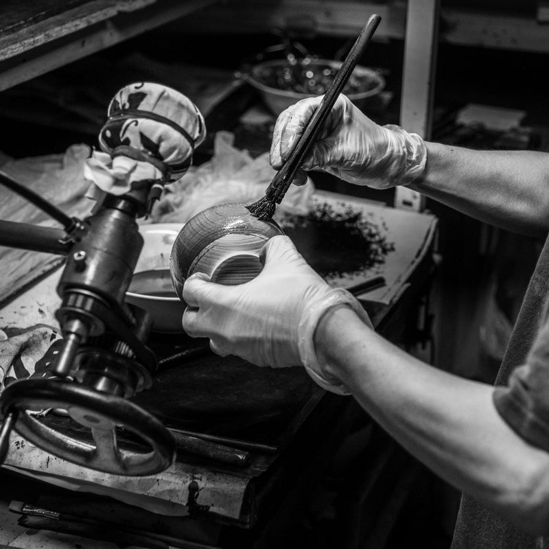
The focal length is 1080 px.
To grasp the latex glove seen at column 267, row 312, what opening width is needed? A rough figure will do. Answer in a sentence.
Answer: The span of the latex glove seen at column 267, row 312 from edge to edge is 12 centimetres.
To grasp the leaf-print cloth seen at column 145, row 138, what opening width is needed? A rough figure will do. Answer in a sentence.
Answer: The span of the leaf-print cloth seen at column 145, row 138 from edge to edge is 12 centimetres.
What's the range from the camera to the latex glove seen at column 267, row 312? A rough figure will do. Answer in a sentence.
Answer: The estimated depth of the latex glove seen at column 267, row 312 from the camera is 97 centimetres.
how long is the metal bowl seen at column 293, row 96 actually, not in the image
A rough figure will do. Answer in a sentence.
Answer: Tip to tip, the metal bowl seen at column 293, row 96 measures about 24 centimetres.
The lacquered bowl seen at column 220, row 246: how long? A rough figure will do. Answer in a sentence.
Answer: The length of the lacquered bowl seen at column 220, row 246 is about 11 centimetres.
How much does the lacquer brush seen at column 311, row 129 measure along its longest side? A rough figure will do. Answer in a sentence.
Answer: The estimated length of the lacquer brush seen at column 311, row 129 is 24 centimetres.
